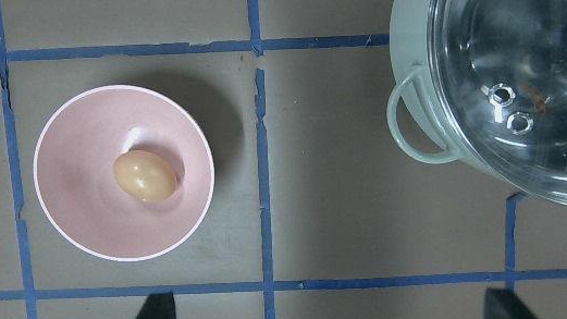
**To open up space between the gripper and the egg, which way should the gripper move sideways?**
right

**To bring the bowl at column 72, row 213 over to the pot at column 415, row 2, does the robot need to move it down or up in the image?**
up

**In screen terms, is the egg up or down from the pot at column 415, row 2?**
down

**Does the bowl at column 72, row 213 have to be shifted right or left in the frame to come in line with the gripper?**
right

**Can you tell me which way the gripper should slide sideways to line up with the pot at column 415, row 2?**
right

